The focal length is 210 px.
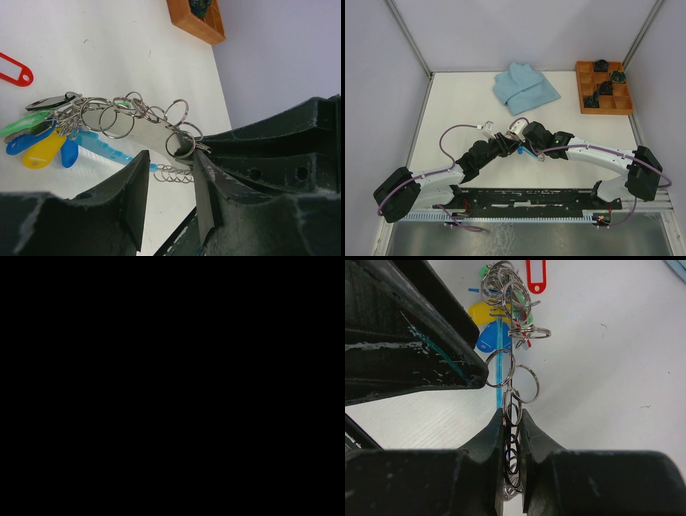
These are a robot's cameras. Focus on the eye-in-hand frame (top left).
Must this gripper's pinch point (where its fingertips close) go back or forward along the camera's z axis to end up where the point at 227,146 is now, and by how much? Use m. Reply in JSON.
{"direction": "forward", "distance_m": 0.019}

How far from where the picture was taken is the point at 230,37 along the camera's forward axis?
688mm

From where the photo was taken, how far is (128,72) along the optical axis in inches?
12.61

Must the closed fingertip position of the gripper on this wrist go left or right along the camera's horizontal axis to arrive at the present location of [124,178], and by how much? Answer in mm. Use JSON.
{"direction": "left", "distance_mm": 20}

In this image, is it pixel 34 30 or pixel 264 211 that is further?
pixel 34 30

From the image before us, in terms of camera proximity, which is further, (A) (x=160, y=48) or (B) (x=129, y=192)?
(A) (x=160, y=48)

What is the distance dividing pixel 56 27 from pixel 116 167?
176 mm

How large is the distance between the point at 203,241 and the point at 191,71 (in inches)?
18.14

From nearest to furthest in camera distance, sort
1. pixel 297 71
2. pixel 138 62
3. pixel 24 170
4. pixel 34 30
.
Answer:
1. pixel 24 170
2. pixel 34 30
3. pixel 138 62
4. pixel 297 71

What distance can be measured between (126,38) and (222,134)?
0.245 meters

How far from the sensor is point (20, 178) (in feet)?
0.580

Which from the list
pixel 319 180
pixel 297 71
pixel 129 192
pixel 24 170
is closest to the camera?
pixel 129 192

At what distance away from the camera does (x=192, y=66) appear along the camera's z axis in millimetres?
525

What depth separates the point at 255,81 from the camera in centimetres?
67.6

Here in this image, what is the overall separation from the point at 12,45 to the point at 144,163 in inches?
6.98

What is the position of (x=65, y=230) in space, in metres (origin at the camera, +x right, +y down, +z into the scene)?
(-0.020, 0.019, 0.039)

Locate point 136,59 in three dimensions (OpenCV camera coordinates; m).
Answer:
(-0.061, -0.113, 0.342)

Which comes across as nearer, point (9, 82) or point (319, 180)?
point (319, 180)

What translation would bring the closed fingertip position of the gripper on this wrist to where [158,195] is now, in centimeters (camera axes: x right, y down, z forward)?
(-2.2, 8.6, 17.6)

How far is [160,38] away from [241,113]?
417mm

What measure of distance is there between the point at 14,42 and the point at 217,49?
629mm

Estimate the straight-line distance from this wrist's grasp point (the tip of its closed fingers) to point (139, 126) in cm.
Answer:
3.0

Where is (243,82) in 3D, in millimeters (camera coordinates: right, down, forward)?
(233, -149, 695)

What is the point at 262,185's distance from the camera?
136 millimetres

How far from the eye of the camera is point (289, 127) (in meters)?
0.132

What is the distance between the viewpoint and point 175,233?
0.345 m

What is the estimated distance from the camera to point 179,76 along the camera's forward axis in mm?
459
